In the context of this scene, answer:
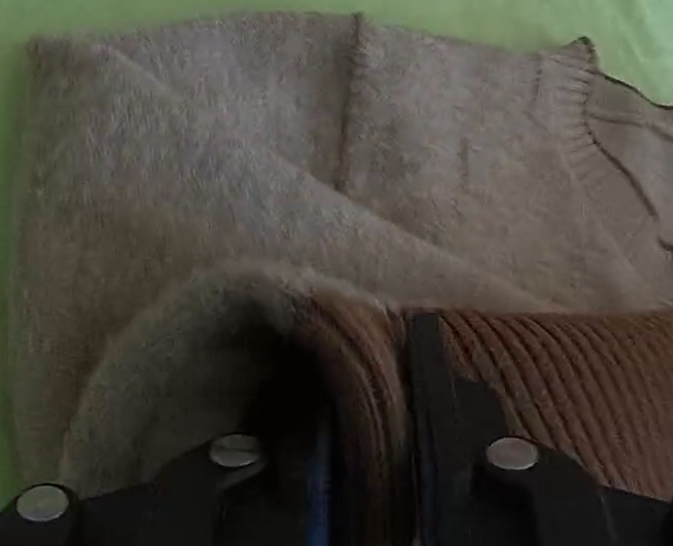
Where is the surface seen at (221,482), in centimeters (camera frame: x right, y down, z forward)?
(-1.5, 2.7, 7.8)

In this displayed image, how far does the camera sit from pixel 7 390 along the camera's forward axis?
11.5 centimetres

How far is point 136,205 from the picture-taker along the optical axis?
125 mm

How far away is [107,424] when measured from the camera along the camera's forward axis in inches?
4.34

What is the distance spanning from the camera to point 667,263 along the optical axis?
236mm

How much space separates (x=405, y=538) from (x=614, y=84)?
0.221 meters

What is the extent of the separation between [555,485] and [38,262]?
4.10 inches

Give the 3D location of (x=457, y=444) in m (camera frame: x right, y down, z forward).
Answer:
(0.017, 0.025, 0.086)

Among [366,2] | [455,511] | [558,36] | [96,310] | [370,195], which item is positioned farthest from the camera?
[558,36]

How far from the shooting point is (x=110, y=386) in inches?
4.33

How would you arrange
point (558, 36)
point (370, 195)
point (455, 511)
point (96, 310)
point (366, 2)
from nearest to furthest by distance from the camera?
1. point (455, 511)
2. point (96, 310)
3. point (370, 195)
4. point (366, 2)
5. point (558, 36)

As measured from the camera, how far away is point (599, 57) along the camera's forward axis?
0.898 ft

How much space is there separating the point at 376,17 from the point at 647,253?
14.0 centimetres

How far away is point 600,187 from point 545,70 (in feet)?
0.162

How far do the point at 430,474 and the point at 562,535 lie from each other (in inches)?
0.81

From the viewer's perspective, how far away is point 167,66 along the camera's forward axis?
144mm

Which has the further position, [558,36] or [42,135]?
[558,36]

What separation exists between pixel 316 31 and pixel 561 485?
13.7 cm

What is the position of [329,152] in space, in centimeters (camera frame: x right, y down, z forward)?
(-0.2, -3.2, 16.6)

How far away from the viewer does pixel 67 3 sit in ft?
0.467

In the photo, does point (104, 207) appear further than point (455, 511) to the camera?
Yes

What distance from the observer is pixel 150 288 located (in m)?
0.123

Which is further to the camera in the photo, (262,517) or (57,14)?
(57,14)
